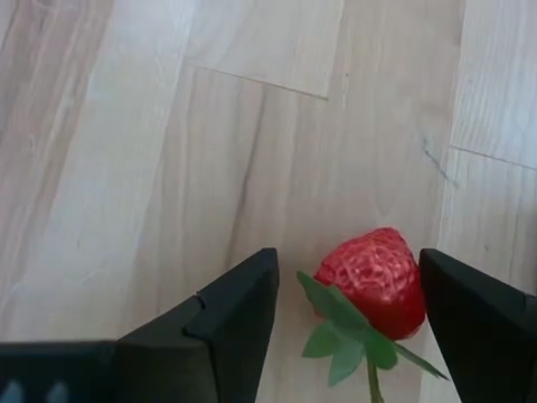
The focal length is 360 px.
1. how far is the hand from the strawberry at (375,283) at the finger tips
15 millimeters
